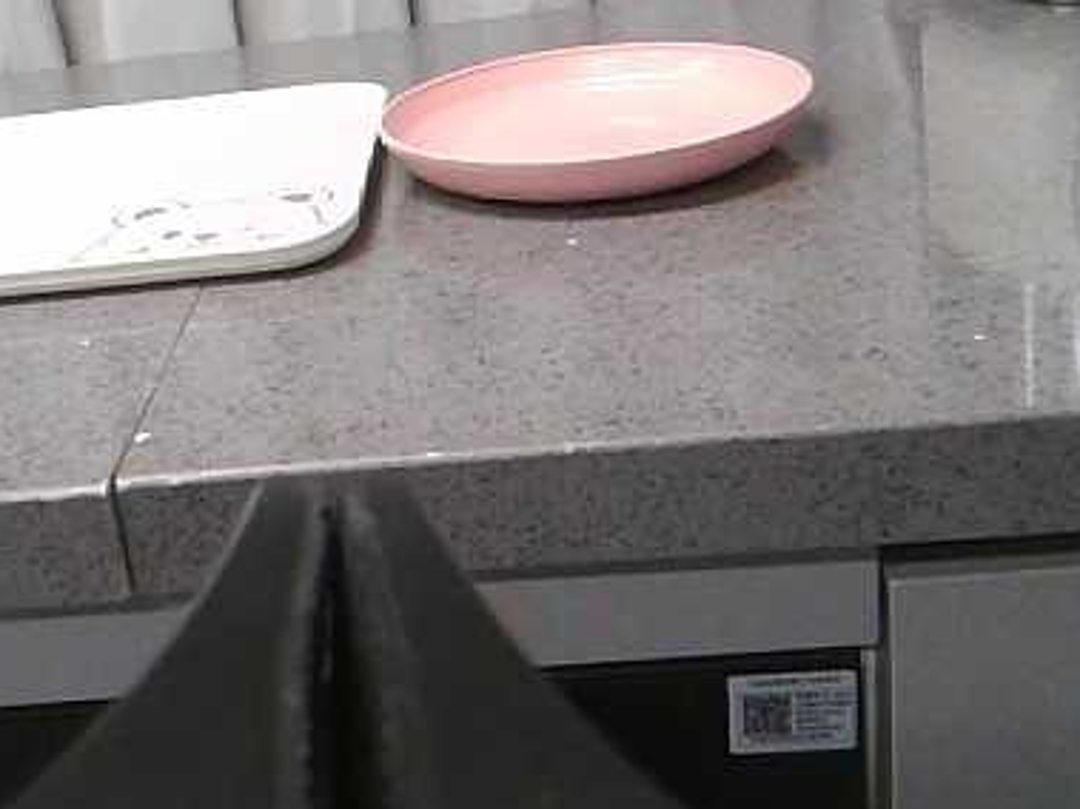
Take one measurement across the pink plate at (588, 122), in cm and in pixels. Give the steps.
True size ≈ 18.9 cm
Opposite edges: (383, 140), (806, 104)
Size in pixels = √((806 − 383)² + (140 − 104)²) = 425 px
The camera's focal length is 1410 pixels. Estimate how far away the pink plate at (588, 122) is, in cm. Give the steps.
Depth = focal length × true size ÷ size in pixels = 1410 × 18.9 ÷ 425 = 62.7 cm
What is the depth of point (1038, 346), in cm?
43.0
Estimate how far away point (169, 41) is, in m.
1.04
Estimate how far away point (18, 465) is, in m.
0.45
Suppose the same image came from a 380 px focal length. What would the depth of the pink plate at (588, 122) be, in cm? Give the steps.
Depth = focal length × true size ÷ size in pixels = 380 × 18.9 ÷ 425 = 16.9 cm
